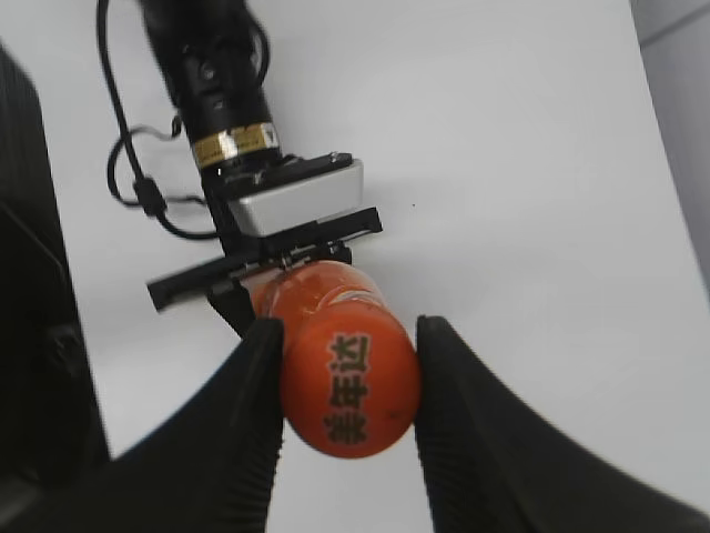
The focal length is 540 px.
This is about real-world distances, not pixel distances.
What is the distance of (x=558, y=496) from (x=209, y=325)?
1.303ft

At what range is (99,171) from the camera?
424 millimetres

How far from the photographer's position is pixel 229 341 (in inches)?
17.02

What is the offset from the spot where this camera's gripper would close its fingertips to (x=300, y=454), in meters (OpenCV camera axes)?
(-0.044, 0.139, 0.311)

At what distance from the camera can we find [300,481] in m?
0.429

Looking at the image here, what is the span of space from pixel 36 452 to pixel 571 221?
54.9 centimetres

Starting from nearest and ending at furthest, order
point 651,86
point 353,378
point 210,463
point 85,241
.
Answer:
point 210,463, point 353,378, point 85,241, point 651,86

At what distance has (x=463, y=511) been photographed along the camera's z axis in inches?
3.02

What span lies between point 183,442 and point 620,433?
0.510 metres

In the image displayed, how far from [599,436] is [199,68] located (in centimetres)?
44.3

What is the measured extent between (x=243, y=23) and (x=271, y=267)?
149 millimetres

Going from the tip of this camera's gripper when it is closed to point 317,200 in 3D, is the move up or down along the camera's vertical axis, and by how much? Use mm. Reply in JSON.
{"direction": "up", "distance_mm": 50}

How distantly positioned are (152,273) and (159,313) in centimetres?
3.1

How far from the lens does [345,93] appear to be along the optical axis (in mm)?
481

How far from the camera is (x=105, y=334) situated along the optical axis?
16.29 inches

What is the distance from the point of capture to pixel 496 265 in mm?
491

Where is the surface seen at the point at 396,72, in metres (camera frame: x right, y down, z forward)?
(0.035, -0.157, 0.495)

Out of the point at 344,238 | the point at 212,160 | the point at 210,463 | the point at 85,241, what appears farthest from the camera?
the point at 85,241

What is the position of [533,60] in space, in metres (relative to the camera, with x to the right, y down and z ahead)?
(0.169, -0.179, 0.528)

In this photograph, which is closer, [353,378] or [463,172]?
[353,378]

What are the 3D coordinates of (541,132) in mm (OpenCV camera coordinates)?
(175, -108, 520)

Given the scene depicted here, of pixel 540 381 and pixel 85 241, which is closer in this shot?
pixel 85 241

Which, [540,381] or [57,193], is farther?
[540,381]

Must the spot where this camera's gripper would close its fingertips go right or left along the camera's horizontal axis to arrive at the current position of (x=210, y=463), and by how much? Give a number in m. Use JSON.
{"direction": "left", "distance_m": 0.017}

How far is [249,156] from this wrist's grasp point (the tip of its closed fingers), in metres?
0.243

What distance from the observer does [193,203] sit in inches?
17.16

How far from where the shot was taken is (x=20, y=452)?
51.2 centimetres
